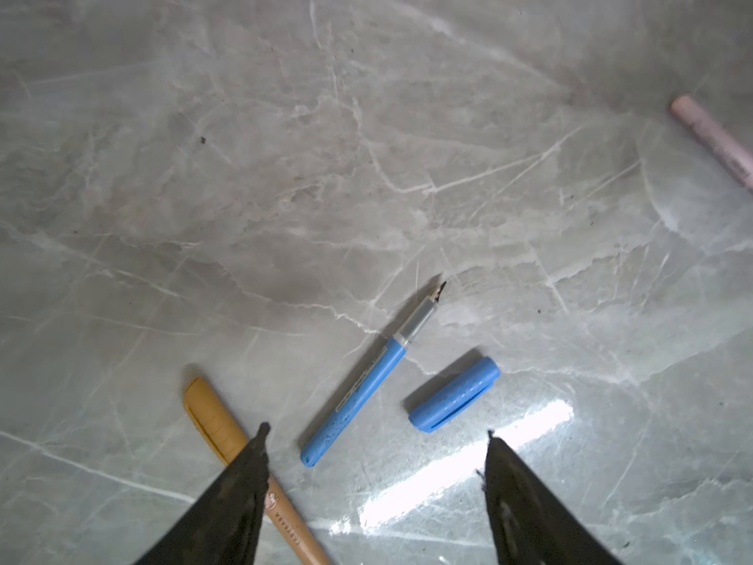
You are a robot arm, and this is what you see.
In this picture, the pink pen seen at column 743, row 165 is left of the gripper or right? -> right
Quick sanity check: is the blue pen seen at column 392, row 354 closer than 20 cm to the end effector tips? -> Yes.
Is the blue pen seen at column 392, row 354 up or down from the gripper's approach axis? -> down
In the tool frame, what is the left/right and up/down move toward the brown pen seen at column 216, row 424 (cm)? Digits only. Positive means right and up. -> -8.2, -5.1
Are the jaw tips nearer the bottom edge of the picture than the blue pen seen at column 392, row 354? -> Yes.
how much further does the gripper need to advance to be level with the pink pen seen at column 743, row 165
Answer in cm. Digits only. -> 16.4
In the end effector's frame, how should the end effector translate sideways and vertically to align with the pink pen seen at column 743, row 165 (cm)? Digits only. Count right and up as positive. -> 25.7, 5.5
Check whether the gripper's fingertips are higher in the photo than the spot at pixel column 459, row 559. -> Yes.
